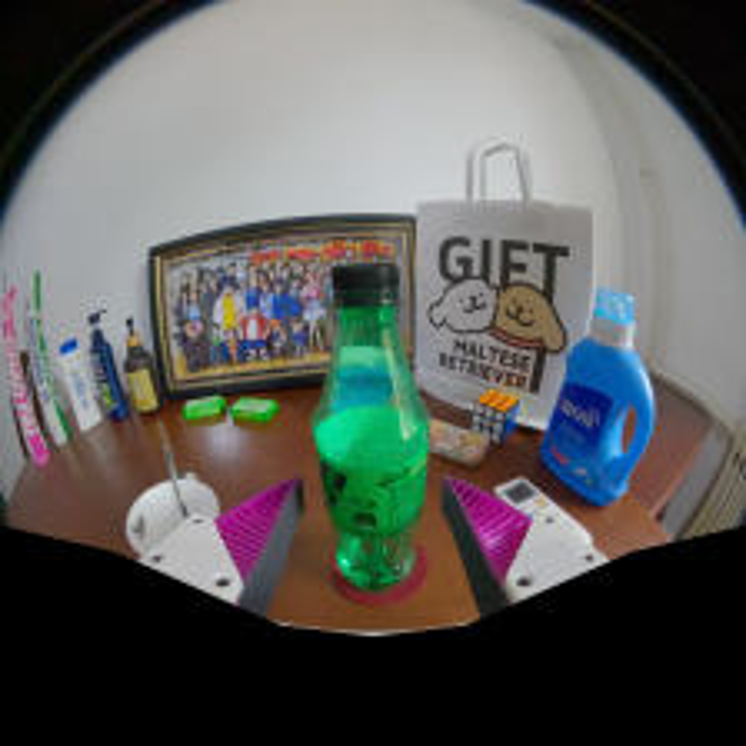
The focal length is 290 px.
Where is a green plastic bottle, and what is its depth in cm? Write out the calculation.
Position in the image: (371, 424)
Opposite edges: (314, 427), (427, 427)
Size in the image = 427 - 314 = 113 px
Physical size ≈ 5.8 cm
Depth = focal length * physical size / size in the image = 290 * 5.8 / 113 = 14.9 cm
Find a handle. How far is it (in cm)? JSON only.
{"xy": [521, 158], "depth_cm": 29.7}
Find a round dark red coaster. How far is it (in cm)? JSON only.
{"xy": [414, 584], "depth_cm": 20.3}
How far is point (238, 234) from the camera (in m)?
0.506
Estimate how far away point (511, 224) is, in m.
0.348
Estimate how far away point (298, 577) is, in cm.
21.2
